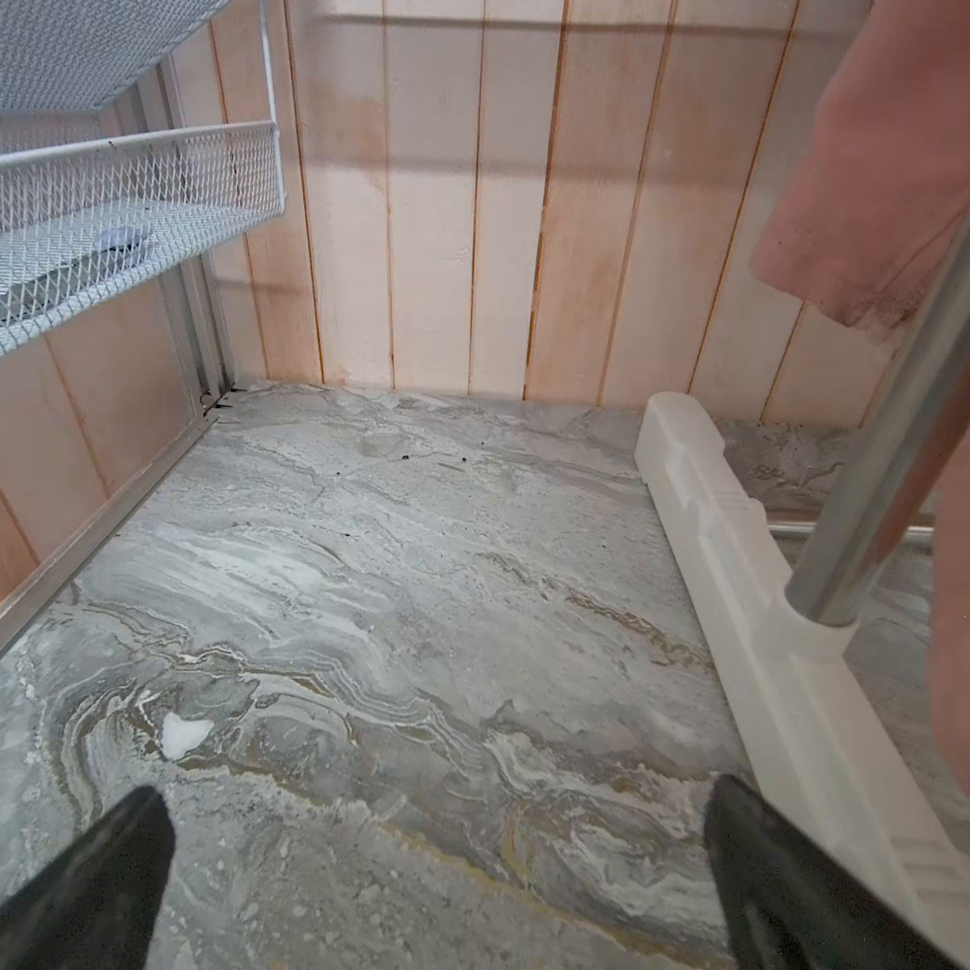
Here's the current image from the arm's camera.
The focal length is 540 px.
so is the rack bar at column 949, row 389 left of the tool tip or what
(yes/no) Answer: No.
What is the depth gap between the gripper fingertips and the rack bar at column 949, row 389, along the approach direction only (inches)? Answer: About 3 inches.
